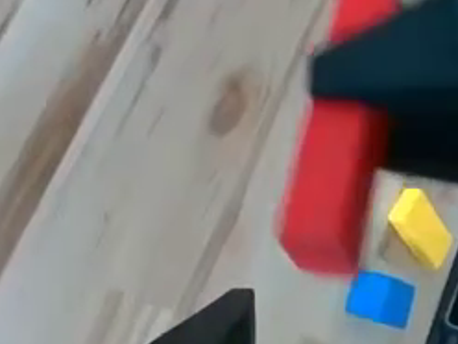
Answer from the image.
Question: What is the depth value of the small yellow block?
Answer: 43.2cm

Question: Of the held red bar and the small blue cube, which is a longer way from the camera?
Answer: the small blue cube

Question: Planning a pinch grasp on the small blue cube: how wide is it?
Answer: 4.3cm

